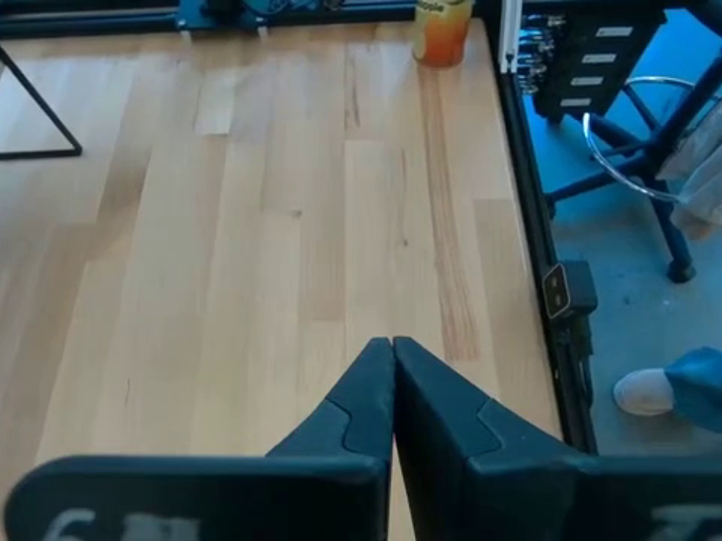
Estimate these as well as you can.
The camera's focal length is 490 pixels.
Query: How far away from the viewer does the point at x=303, y=218 sit?
Result: 538 mm.
Query: Is the point at x=697, y=433 out past 3000 mm from the camera?
Result: No.
Query: What's the straight distance from the point at x=656, y=146 over to the point at x=167, y=296?
Result: 1421 mm.
Query: Has the point at x=582, y=218 got more than 2000 mm of space between it and the camera?
Result: No.
Query: Depth reading at the point at x=110, y=179?
Result: 566 mm.
Query: Which of the two, the point at x=3, y=329 or the point at x=656, y=146, is further from the camera?
Result: The point at x=656, y=146.
